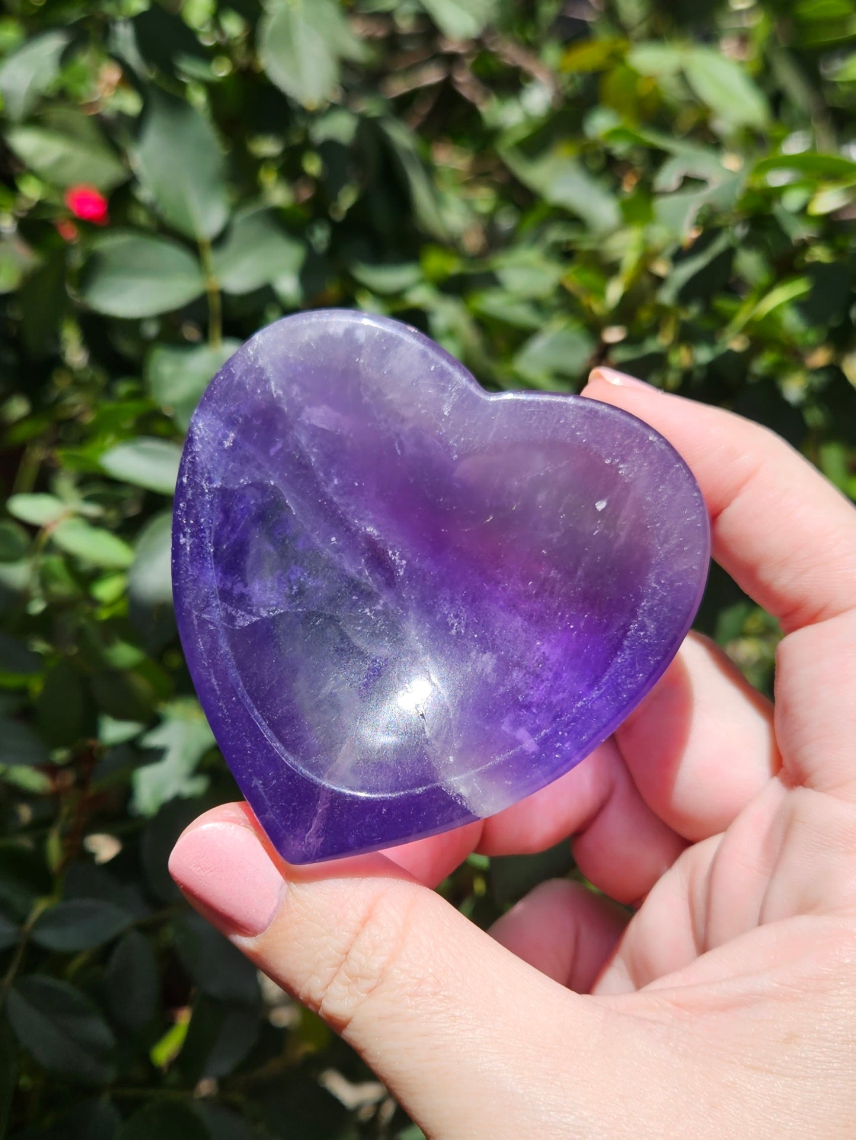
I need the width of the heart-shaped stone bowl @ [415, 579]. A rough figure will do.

roughly 7 centimeters

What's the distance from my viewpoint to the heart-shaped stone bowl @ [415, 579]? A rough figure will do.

roughly 17 centimeters

